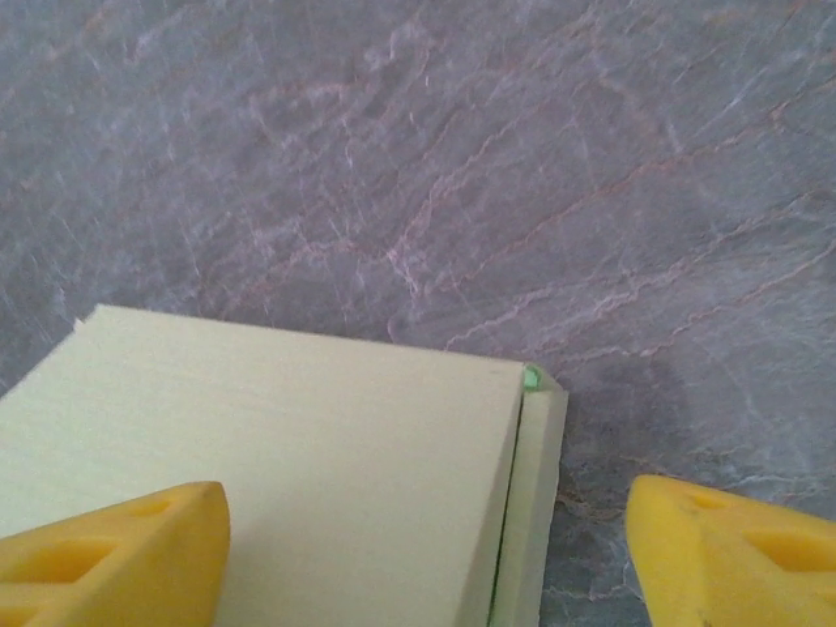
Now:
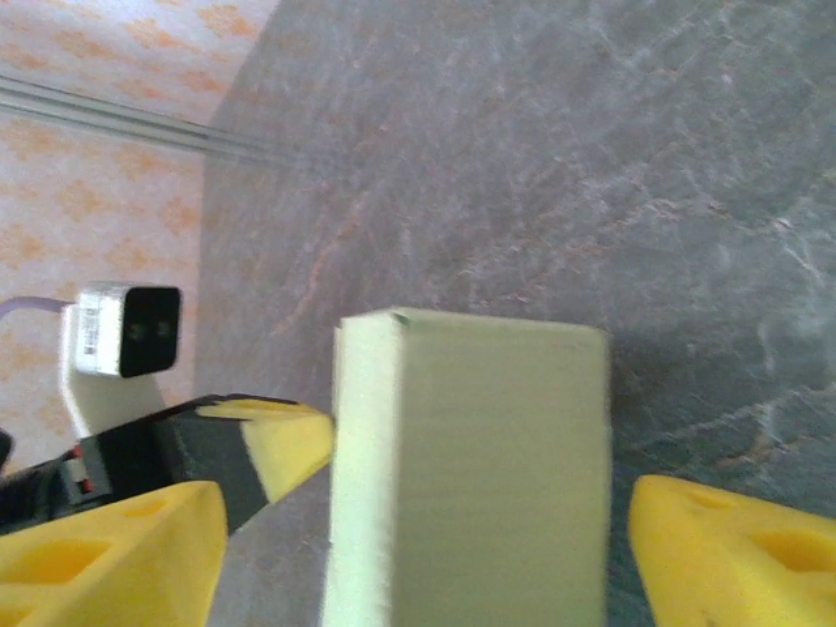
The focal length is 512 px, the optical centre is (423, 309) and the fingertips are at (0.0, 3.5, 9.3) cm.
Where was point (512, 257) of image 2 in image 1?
[189, 303]
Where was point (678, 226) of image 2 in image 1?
[327, 261]
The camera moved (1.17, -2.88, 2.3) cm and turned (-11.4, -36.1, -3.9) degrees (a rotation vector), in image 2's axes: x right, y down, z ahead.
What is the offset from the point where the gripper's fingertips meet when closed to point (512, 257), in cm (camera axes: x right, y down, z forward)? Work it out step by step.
Same point in image 1: (189, 303)
Lens distortion: small
Corrected for the turn = (189, 303) rotated by (11.4, 36.1, 3.9) degrees = (531, 196)
Shift in y = 196 - 257 = -61 px
Pixels from centre = 196 - 309 = -113 px
Depth = (focal length · move down - pixels from centre · move ahead) / shift = (512 · (-2.88) - (-113) · 2.3) / (-61) = (-1474.56 - (-259.9)) / (-61) = -1214.66 / (-61) = 19.9 cm
Right of the camera = (x - centre x) · depth / focal length = (512 - 423) · 19.9 / 512 = 3.5 cm
Down from the camera = (y - centre y) · depth / focal length = (257 - 309) · 19.9 / 512 = -2.0 cm
From the fingertips = (right, down, depth) - fingertips = (3.5, -2.0, 19.9) - (0.0, 3.5, 9.3) = (3.5, -5.5, 10.6) cm
Between the fingers? no
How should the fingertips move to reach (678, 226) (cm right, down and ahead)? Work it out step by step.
Same point in image 1: (327, 261)
Lens distortion: small
Corrected for the turn = (327, 261) rotated by (11.4, 36.1, 3.9) degrees = (680, 146)
Shift in y = 146 - 226 = -80 px
Pixels from centre = 146 - 309 = -163 px
Depth = (focal length · move down - pixels from centre · move ahead) / shift = (512 · (-2.88) - (-163) · 2.3) / (-80) = (-1474.56 - (-374.9)) / (-80) = -1099.66 / (-80) = 13.7 cm
Right of the camera = (x - centre x) · depth / focal length = (678 - 423) · 13.7 / 512 = 6.8 cm
Down from the camera = (y - centre y) · depth / focal length = (226 - 309) · 13.7 / 512 = -2.2 cm
From the fingertips = (right, down, depth) - fingertips = (6.8, -2.2, 13.7) - (0.0, 3.5, 9.3) = (6.8, -5.7, 4.4) cm
Between the fingers? no
